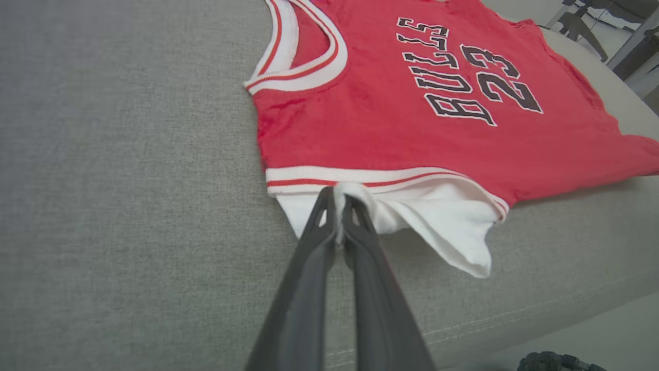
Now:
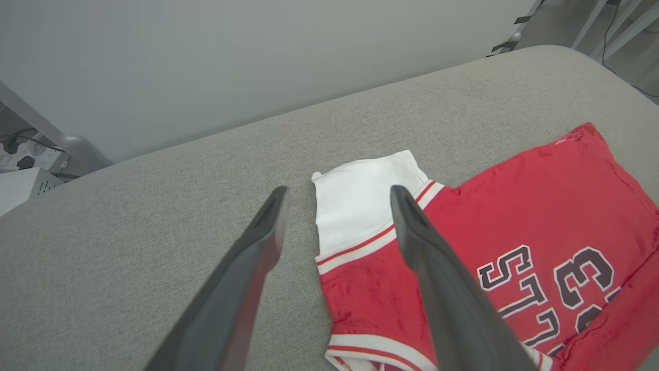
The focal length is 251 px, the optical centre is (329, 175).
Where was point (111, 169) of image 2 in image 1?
out of view
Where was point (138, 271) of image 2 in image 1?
out of view
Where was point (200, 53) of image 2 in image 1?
out of view
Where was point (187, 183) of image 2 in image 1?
out of view
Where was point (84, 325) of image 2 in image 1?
out of view
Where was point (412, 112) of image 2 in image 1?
out of view
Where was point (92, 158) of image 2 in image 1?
out of view
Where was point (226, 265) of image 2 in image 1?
on the gripper
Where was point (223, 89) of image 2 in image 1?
out of view
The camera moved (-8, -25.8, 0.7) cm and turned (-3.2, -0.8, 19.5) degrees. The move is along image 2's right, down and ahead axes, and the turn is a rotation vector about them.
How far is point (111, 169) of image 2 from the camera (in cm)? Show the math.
In image 1: out of view, so can't triangulate
Depth by eye ≈ 31.7 cm
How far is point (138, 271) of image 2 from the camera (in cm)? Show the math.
In image 1: out of view, so can't triangulate
Depth by eye ≈ 23.3 cm
